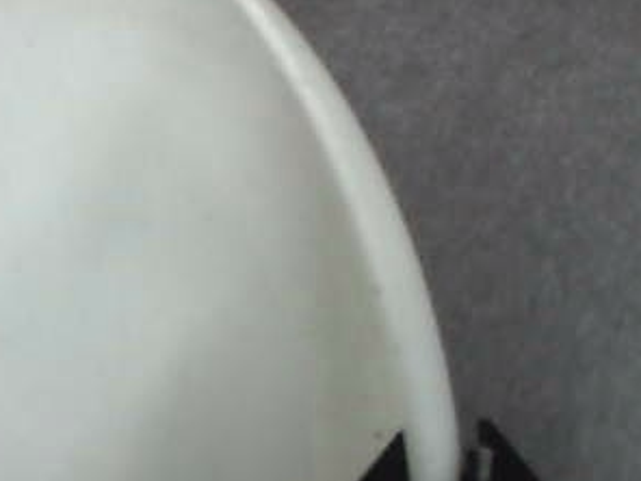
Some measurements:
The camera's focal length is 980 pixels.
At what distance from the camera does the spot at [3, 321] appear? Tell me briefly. 0.201 m from the camera.
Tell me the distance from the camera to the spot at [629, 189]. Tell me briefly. Close to 0.198 m.
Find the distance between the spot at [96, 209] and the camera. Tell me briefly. Looks like 0.181 m.
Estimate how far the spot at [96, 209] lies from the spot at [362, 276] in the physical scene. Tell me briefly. I'd say 0.074 m.
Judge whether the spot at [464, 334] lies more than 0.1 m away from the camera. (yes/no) yes
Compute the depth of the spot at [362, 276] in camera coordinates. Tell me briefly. About 0.123 m from the camera.
